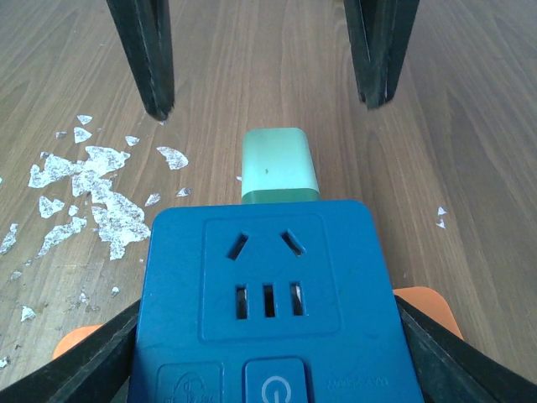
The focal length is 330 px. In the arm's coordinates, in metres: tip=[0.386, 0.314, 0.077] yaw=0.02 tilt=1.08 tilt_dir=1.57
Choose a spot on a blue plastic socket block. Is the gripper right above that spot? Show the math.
Blue plastic socket block: pixel (269, 306)
Going straight down, the gripper lands at: (271, 315)
Error right in the picture ≈ -0.002 m
Error up in the picture ≈ -0.004 m
Picture right, in the arm's axes = (cos(yaw), sin(yaw)) = (cos(0.02), sin(0.02)) = (1.000, 0.020)
Picture up, in the arm's axes = (-sin(yaw), cos(yaw)) = (-0.020, 1.000)
Move = error right · picture right + error up · picture up = -0.002 · (1.000, 0.020) + (-0.004) · (-0.020, 1.000) = (-0.002, -0.004) m
Target = tip + move = (0.386, 0.314) + (-0.002, -0.004) = (0.384, 0.310) m
Distance to move = √((-0.002)² + (-0.004)²) = 0.004 m
Lined up (within 0.02 m)? 0.004 < 0.02, so yes
